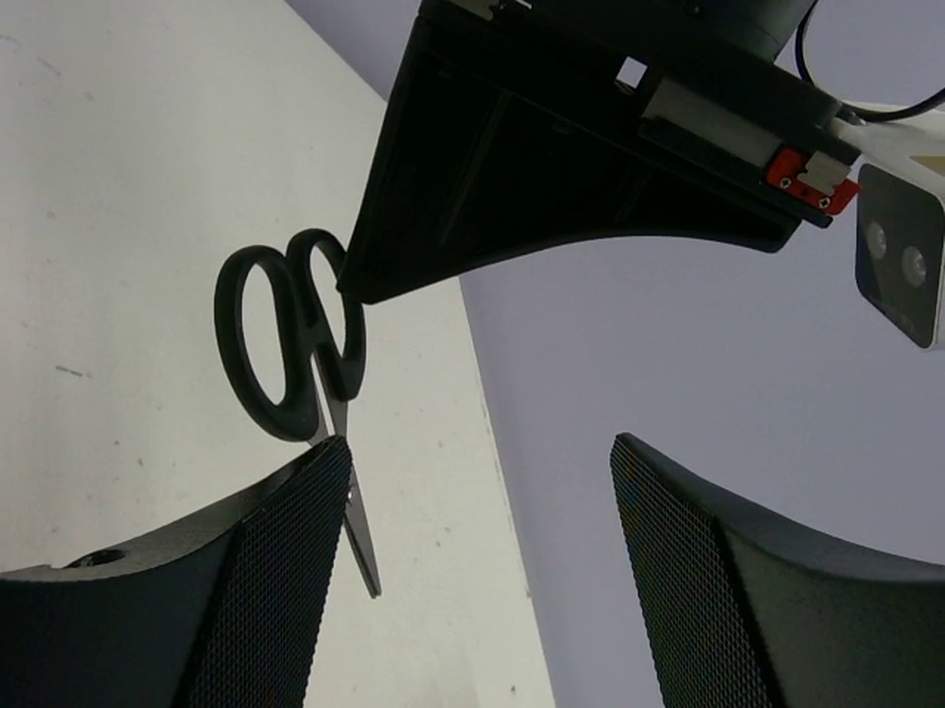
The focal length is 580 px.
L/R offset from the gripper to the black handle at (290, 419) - 4.7 centimetres to the left.
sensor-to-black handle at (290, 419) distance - 14.5 centimetres.
